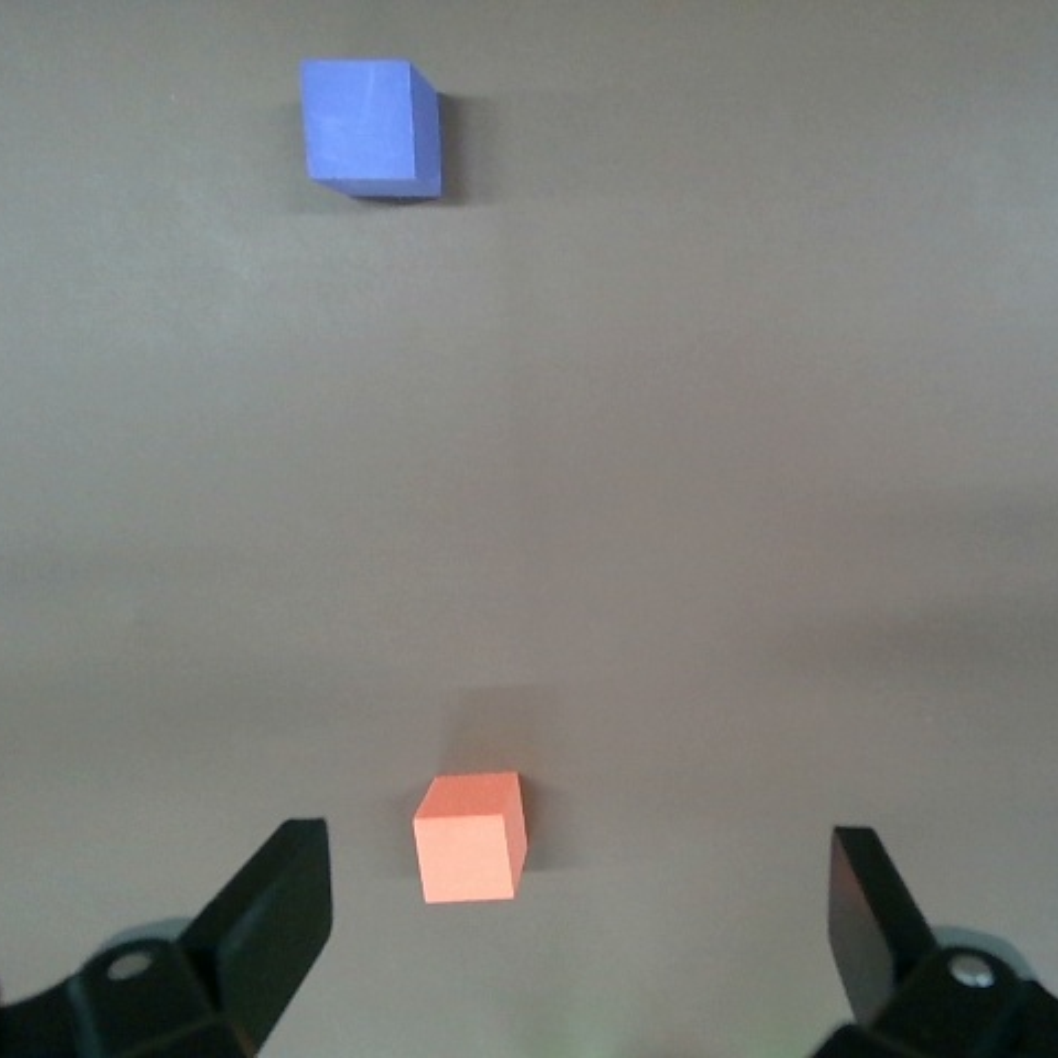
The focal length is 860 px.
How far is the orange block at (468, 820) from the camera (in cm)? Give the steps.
True size ≈ 8.3 cm
Edges: (466, 775), (474, 901)
Size in the image = √((474 - 466)² + (901 - 775)²) = 126 px
Distance = focal length · true size / size in the image = 860 · 8.3 / 126 = 56.7 cm
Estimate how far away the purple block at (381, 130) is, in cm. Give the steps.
True size ≈ 7.6 cm
Edges: (303, 130), (439, 130)
Size in the image = 439 - 303 = 136 px
Distance = focal length · true size / size in the image = 860 · 7.6 / 136 = 48.1 cm
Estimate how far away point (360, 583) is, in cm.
58.2
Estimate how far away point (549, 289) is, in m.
0.54
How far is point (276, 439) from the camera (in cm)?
56.0
